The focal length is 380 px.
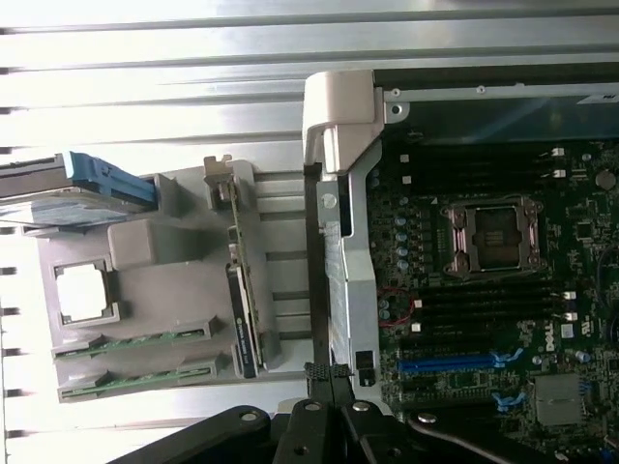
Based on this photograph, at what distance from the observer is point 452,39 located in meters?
0.389

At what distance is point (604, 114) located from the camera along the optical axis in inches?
11.55

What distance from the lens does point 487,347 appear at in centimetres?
36.3

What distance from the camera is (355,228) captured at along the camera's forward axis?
22.8 centimetres

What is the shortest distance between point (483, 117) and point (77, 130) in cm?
37.4

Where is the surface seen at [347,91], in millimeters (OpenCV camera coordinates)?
(22, -82, 214)

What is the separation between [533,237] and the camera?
1.190ft

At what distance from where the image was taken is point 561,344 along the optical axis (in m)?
0.367

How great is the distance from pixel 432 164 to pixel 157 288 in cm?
29.1

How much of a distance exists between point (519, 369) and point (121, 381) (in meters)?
0.381

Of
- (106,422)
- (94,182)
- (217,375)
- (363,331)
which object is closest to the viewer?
(363,331)

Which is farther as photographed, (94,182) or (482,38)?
(482,38)

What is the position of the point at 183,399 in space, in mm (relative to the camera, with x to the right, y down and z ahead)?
(-124, 161, 373)

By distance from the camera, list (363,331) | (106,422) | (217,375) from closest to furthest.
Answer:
(363,331), (217,375), (106,422)

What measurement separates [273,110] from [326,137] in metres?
0.181

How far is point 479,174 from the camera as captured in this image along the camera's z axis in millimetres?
365

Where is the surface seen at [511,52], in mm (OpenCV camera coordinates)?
(210, -190, 390)

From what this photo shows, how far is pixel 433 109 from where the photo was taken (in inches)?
9.45

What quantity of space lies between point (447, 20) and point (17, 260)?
498 millimetres

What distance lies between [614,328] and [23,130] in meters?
0.608

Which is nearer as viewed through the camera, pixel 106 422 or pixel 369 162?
pixel 369 162

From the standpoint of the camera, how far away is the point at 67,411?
0.370 metres

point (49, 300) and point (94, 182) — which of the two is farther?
point (49, 300)
